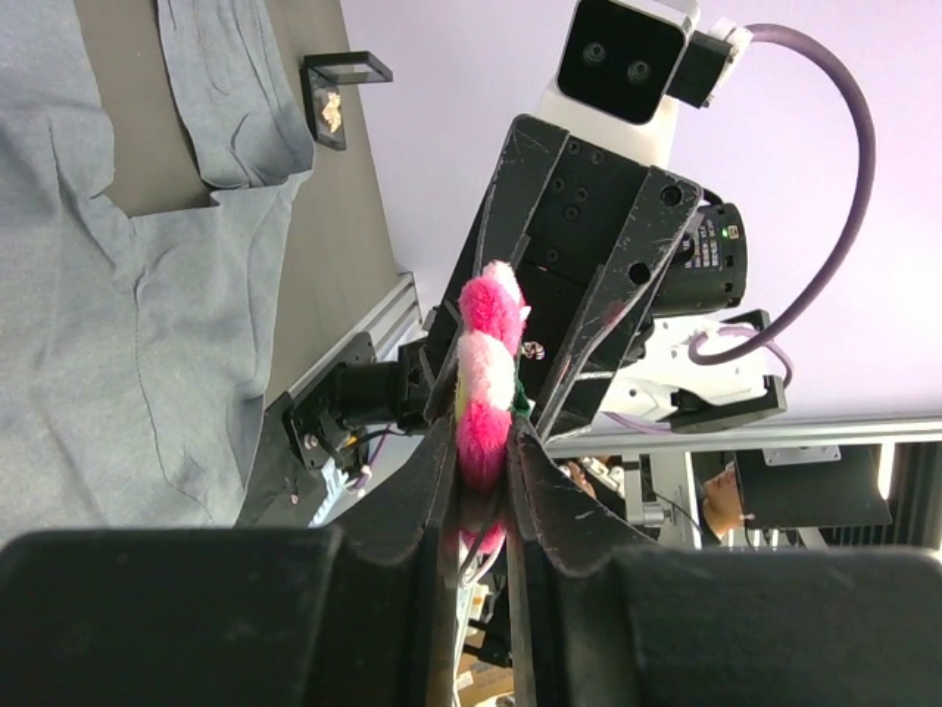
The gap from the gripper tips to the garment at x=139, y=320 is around 11 in.
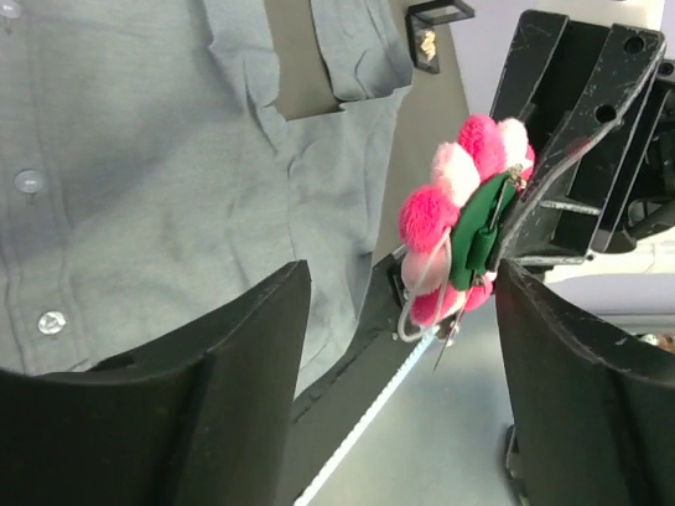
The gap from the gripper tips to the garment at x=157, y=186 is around 8 in.
